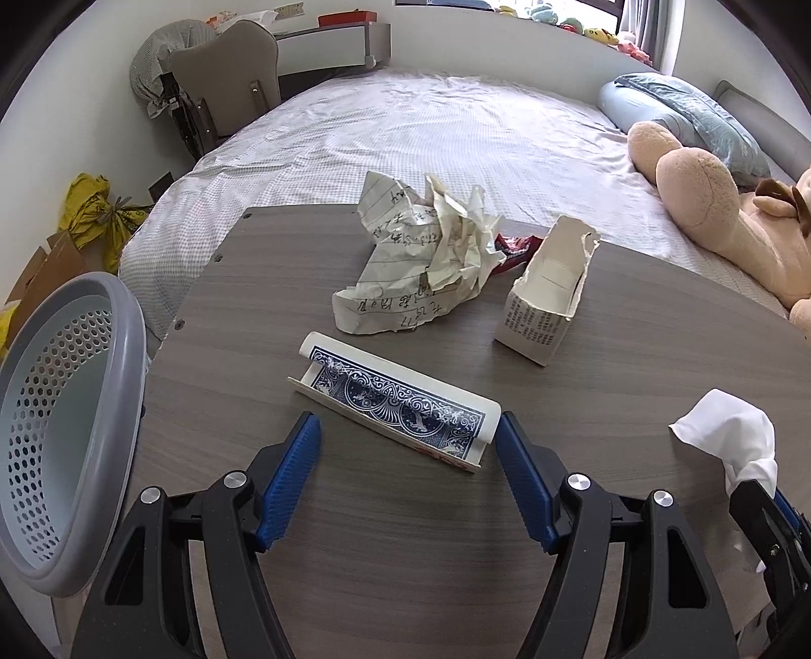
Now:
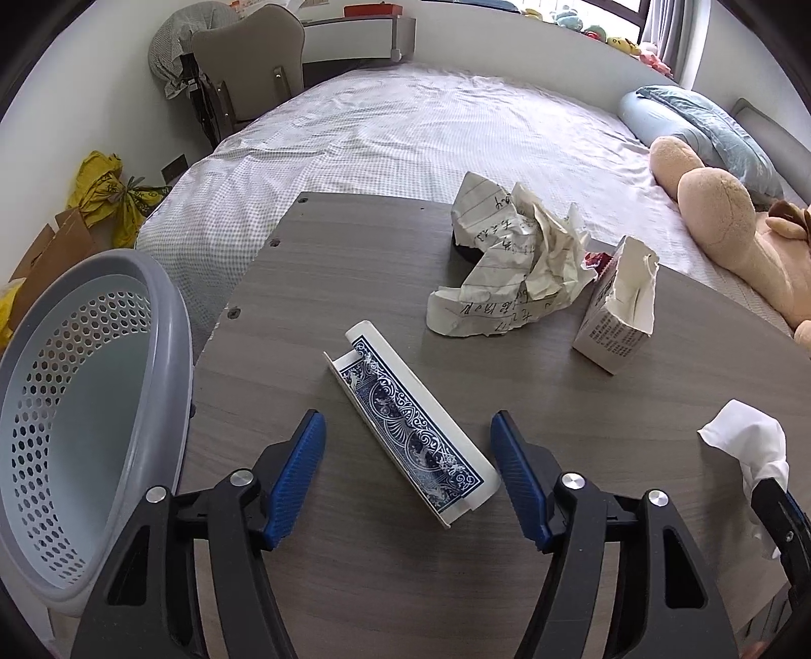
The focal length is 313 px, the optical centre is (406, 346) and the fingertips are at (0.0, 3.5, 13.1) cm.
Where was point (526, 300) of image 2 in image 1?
[431, 292]
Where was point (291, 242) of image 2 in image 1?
[235, 256]
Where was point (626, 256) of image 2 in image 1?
[558, 237]
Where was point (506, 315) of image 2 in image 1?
[408, 309]
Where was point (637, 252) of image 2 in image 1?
[574, 231]
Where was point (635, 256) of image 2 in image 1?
[572, 236]
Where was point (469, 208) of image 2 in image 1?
[369, 206]
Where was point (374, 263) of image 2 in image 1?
[318, 270]
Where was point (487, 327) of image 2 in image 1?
[392, 323]
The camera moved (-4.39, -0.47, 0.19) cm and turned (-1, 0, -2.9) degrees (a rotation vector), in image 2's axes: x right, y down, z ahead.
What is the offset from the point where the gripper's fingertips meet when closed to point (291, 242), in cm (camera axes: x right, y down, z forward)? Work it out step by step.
In image 1: (235, 256)
Lens distortion: too large to triangulate
Estimated depth ≈ 18.1 cm
Right of the camera ≈ -7.3 cm
Down from the camera ≈ -6.6 cm
From the fingertips = (right, down, depth) - fingertips = (-7.3, -6.6, 18.1) - (0.0, 3.5, 13.1) = (-7.3, -10.1, 5.0) cm
Between the fingers? no
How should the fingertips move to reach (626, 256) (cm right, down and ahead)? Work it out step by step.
In image 1: (558, 237)
Lens distortion: too large to triangulate
Estimated depth ≈ 13.9 cm
Right of the camera ≈ 12.4 cm
Down from the camera ≈ -5.0 cm
From the fingertips = (right, down, depth) - fingertips = (12.4, -5.0, 13.9) - (0.0, 3.5, 13.1) = (12.4, -8.5, 0.8) cm
Between the fingers? no
